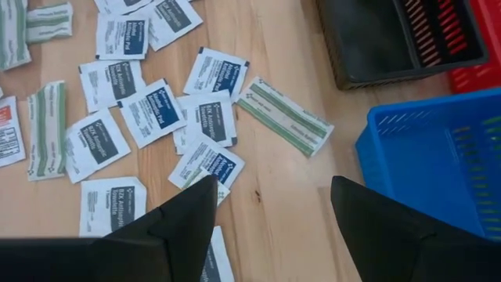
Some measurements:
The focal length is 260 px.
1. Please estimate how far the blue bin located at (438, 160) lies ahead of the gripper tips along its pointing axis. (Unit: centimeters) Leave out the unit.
11.2
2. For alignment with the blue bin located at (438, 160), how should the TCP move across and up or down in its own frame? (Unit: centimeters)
15.9 right, then 4.0 down
